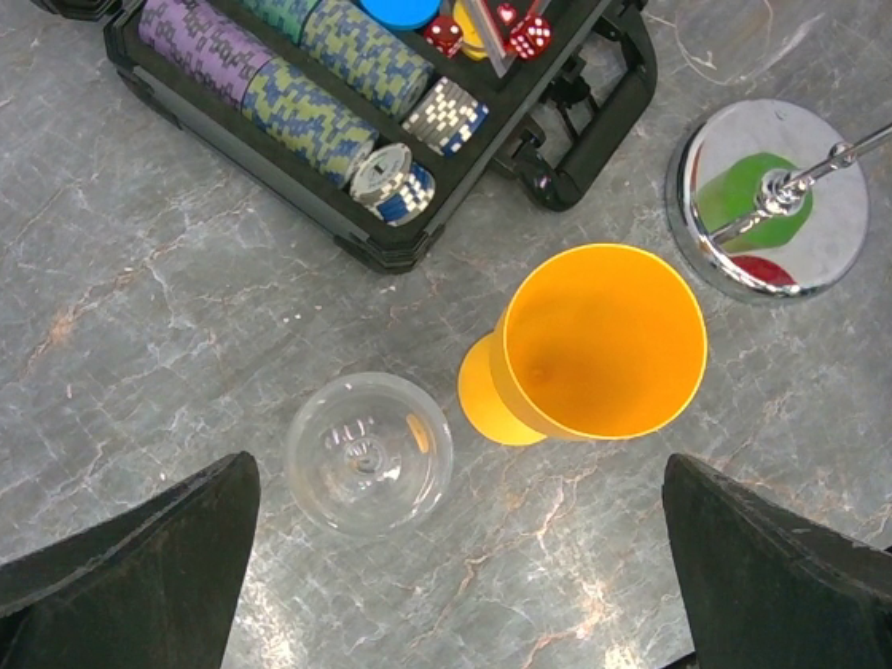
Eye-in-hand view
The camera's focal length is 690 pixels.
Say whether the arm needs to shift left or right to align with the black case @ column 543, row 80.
Pretty sure it's right.
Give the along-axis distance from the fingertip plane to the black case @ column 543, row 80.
0.317 m forward.
